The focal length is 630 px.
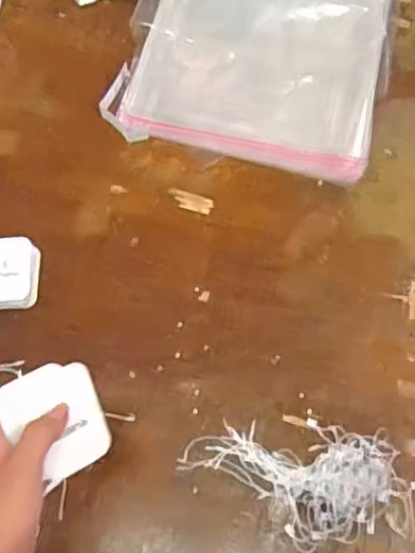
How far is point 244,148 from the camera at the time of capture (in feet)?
2.520

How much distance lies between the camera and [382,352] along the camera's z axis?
0.670 metres

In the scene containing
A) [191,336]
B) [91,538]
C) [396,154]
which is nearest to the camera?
[91,538]

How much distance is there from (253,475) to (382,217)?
0.322 metres

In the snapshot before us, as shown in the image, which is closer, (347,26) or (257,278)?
(257,278)

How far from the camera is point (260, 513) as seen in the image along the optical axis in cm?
62.0

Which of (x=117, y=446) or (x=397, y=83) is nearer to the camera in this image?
(x=117, y=446)

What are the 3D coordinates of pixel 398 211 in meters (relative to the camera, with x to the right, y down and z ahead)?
(0.226, -0.076, 0.734)

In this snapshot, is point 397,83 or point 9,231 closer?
point 9,231

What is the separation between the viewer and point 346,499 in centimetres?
61.8

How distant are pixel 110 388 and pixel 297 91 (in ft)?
1.405

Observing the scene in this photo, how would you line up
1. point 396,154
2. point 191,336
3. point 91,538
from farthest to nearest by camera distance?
1. point 396,154
2. point 191,336
3. point 91,538

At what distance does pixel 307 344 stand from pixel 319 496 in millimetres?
149

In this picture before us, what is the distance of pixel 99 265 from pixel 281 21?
0.406 meters

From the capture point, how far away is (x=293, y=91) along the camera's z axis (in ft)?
2.581

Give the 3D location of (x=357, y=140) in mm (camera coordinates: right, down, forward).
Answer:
(187, -168, 766)

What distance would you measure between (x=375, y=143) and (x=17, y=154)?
43.6 cm

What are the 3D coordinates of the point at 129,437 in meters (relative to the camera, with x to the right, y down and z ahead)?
(-0.077, 0.158, 0.645)

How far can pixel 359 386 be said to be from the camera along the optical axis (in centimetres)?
66.0

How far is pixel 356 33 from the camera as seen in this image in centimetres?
80.1

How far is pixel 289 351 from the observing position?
67.7cm

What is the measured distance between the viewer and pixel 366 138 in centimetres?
76.7

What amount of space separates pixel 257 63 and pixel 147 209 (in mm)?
250
